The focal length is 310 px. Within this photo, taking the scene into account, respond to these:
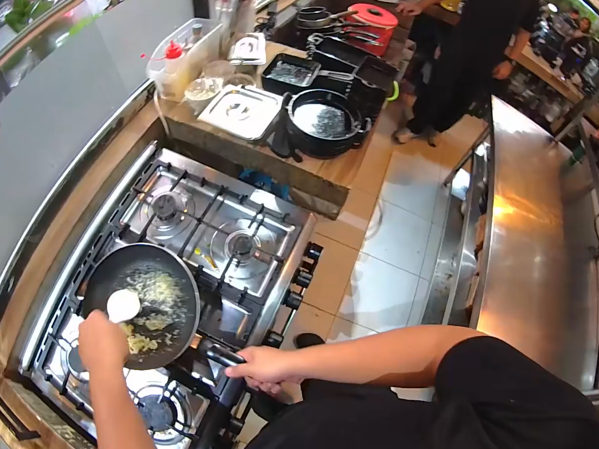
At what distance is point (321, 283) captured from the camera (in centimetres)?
154.0

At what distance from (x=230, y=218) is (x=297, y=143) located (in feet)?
0.867

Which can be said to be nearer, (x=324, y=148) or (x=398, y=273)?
(x=324, y=148)

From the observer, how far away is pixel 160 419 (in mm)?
522

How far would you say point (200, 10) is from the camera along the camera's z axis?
840 millimetres

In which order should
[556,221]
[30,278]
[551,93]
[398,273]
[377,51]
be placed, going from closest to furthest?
[30,278] < [556,221] < [377,51] < [398,273] < [551,93]

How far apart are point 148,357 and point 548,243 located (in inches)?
57.43

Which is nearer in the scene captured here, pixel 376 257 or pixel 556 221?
pixel 556 221

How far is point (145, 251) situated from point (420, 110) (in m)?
2.251

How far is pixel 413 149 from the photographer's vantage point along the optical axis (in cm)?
198.6

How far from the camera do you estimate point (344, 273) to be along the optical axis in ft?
5.128

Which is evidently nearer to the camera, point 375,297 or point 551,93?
point 375,297

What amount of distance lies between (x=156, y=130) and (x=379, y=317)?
4.273 feet

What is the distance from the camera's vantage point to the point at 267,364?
18.91 inches

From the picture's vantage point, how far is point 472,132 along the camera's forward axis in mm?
2178

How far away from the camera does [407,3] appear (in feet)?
4.772

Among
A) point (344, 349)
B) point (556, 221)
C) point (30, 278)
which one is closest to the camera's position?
point (344, 349)

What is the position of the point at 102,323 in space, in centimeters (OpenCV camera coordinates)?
(-32.7, 16.3, 41.1)

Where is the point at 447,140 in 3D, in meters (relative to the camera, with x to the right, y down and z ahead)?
(1.121, -0.639, 2.065)

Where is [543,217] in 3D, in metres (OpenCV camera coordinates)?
(1.029, -0.036, 0.987)

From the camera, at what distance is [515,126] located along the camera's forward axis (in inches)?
54.33

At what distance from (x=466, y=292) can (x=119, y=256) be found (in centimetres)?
126.1

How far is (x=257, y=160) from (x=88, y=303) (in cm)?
57.2
